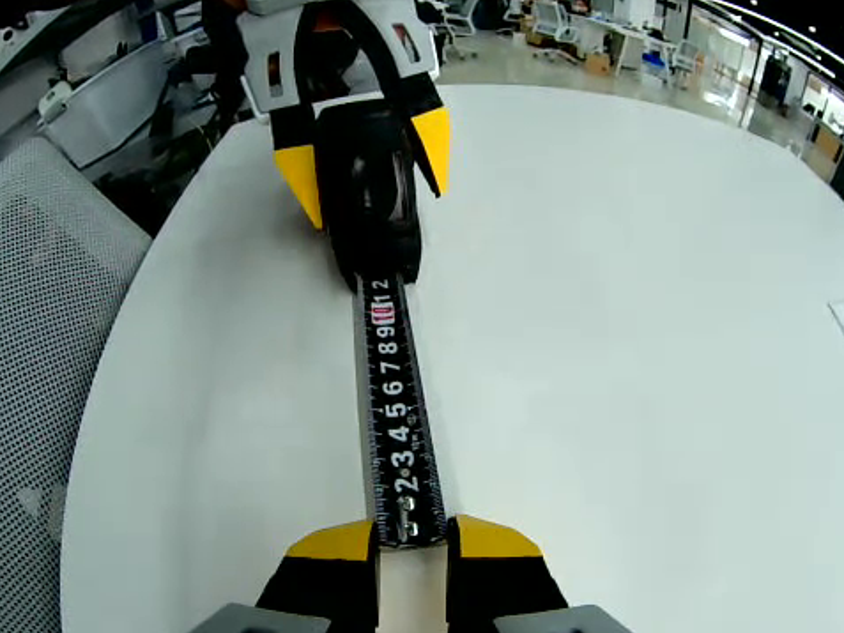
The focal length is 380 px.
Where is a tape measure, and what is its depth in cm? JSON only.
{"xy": [404, 472], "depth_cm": 12.5}
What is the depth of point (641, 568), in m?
0.10
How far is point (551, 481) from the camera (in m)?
0.13
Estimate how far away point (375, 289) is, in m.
0.18
